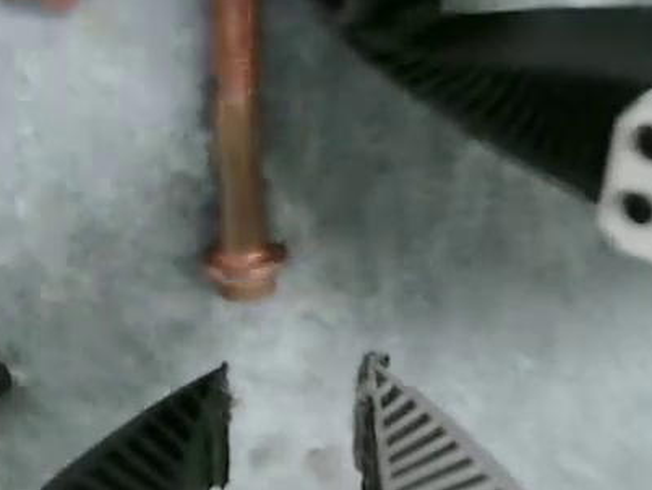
does the bolt at (234, 106) sit further than 30 centimeters away from the lens
Reply YES or NO. Answer: NO
Please report the distance between the lens and point (59, 120). Answer in centimetres. Answer: 15.8 centimeters
The bolt at (234, 106) to point (28, 352), how far? Answer in centimetres. Answer: 8.5 centimeters
How far does point (242, 487) sit from point (93, 335)? Answer in centimetres. Answer: 6.7 centimeters
